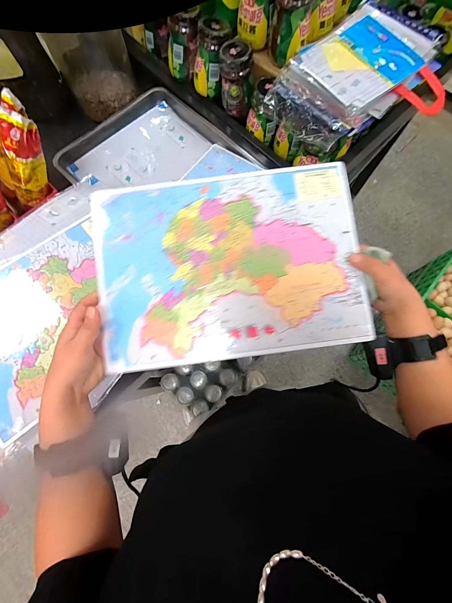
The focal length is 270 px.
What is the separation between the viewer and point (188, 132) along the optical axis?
2.534 ft

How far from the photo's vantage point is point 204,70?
686mm

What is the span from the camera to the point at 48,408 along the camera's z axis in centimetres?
32.6

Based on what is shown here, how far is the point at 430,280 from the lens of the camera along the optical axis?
1.188 meters

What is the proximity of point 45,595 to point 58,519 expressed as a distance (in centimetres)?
6.4

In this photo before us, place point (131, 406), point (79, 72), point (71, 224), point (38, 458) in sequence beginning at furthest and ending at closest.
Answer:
point (131, 406) → point (79, 72) → point (71, 224) → point (38, 458)

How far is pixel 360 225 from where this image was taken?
62.23 inches

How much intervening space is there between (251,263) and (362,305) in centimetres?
16.5

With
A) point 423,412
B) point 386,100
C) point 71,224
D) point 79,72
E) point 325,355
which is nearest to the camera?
point 423,412

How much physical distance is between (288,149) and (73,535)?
0.855 metres

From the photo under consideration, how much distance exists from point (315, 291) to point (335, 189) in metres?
0.153

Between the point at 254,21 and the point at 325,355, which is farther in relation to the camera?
the point at 325,355

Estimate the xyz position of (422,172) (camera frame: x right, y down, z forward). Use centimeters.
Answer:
(116.7, -76.6, 162.7)

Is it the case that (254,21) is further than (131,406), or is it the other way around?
(131,406)

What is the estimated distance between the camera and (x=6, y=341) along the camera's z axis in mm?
446

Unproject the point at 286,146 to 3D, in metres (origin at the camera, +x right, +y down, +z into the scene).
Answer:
(0.158, -0.409, 0.722)

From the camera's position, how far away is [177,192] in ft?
1.315

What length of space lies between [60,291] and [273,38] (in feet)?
2.365

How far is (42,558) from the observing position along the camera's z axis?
0.947ft

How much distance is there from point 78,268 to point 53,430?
28.1 centimetres

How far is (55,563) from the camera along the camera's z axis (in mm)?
292

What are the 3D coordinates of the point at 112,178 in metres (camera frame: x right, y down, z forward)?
(-0.303, -0.329, 0.731)
